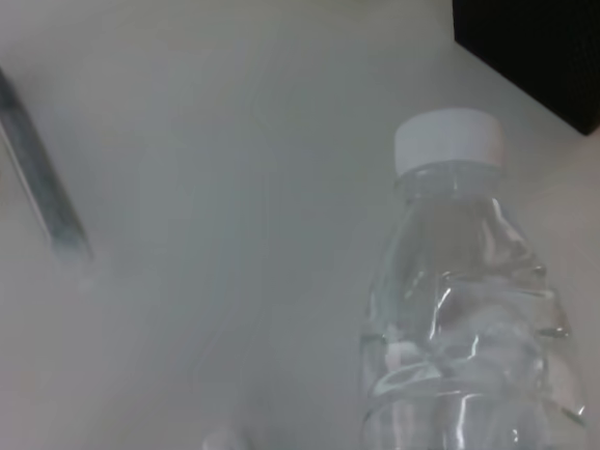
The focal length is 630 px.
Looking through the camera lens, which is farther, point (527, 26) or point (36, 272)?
point (36, 272)

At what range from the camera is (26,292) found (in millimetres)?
280

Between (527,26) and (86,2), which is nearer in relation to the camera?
(527,26)

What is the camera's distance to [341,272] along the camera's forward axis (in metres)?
0.246

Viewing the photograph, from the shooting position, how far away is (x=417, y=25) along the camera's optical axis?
0.920ft

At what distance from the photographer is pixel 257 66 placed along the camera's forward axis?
29.5cm

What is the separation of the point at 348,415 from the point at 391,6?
0.181 meters

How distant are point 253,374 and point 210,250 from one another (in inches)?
2.22

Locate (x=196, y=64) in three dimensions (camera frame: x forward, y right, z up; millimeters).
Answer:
(305, -50, 77)

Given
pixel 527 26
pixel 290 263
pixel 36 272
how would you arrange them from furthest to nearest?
pixel 36 272, pixel 290 263, pixel 527 26

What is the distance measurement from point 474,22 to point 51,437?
9.17 inches

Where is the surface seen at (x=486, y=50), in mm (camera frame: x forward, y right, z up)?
(255, 75, 71)

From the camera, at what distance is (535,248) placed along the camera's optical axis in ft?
0.756

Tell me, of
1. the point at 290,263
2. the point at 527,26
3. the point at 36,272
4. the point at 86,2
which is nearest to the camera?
the point at 527,26

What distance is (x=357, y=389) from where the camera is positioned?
22.8cm

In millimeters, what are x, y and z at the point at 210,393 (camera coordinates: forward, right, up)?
(242, -34, -64)

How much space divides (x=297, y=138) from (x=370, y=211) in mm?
49

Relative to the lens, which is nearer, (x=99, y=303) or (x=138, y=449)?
(x=138, y=449)

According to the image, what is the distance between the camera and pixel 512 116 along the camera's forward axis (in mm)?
252

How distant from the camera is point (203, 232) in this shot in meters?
0.269

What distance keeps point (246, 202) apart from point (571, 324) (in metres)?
0.135

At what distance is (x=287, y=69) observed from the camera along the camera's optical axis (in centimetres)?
29.0

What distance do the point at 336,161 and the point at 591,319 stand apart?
0.375 ft
